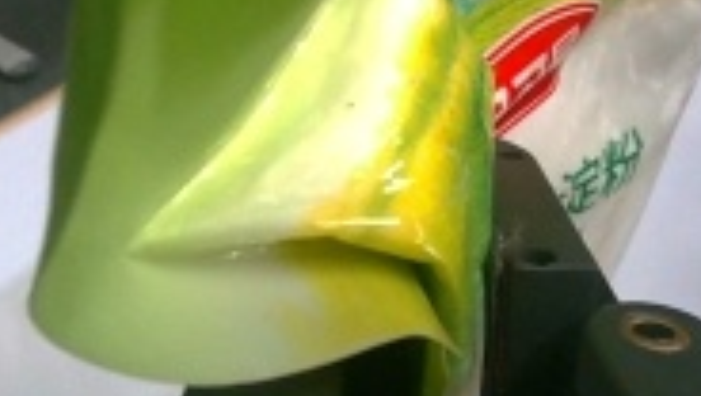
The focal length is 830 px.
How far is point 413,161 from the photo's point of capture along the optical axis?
0.08 m

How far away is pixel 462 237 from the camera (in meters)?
0.08

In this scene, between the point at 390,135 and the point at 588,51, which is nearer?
the point at 390,135

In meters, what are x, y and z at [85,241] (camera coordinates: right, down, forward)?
(-0.022, 0.004, 0.069)

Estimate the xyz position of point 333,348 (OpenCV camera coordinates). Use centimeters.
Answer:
(-0.1, 1.3, 7.0)

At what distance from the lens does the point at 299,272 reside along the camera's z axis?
0.238ft

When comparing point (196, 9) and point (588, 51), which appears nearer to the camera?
point (196, 9)

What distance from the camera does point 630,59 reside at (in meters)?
0.14

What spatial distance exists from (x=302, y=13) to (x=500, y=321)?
0.04 metres

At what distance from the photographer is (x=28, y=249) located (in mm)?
392

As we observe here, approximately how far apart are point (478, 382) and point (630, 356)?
0.67 inches

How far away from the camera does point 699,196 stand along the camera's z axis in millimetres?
476

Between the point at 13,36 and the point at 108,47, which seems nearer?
the point at 108,47

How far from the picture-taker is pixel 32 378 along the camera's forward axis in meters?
0.28

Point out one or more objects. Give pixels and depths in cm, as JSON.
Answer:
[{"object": "bag", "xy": [295, 43], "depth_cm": 7.6}]

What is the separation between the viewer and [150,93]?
0.225 feet

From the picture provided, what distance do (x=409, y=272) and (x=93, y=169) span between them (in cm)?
2.9
